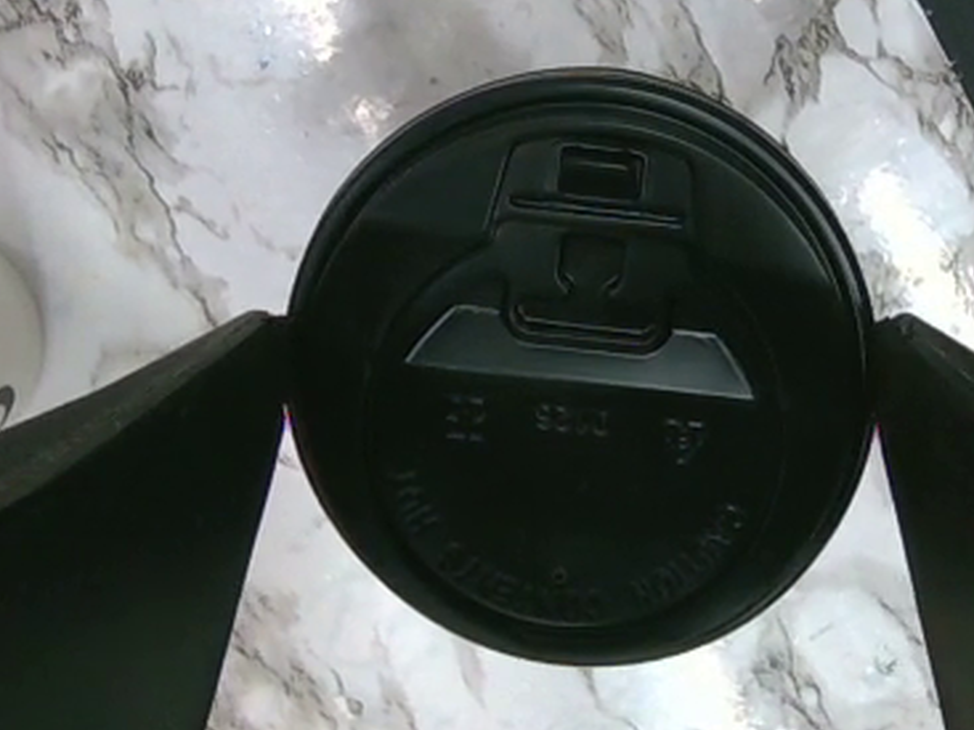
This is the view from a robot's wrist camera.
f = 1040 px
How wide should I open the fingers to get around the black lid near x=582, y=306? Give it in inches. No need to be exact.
3 inches
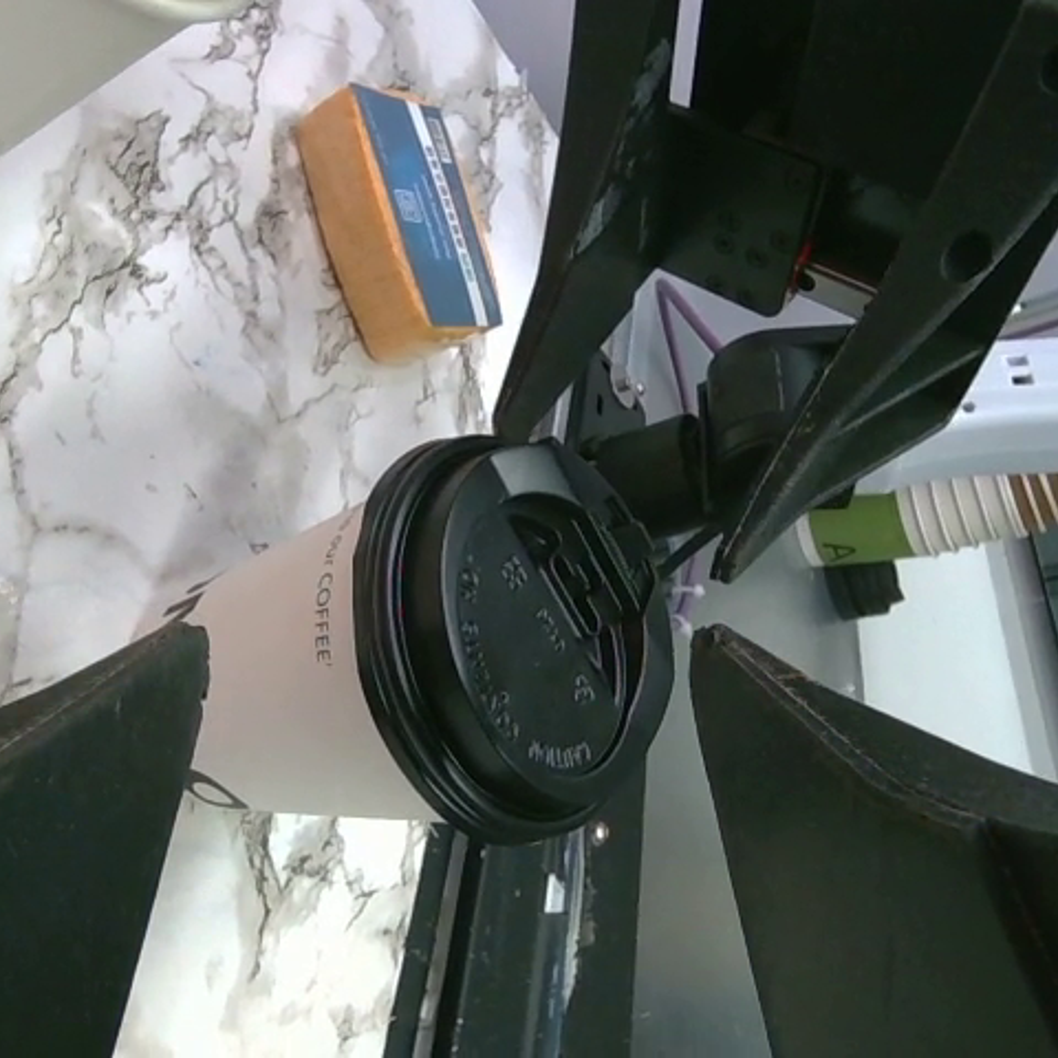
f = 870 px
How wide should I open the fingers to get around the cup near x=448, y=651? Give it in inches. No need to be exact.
3 inches
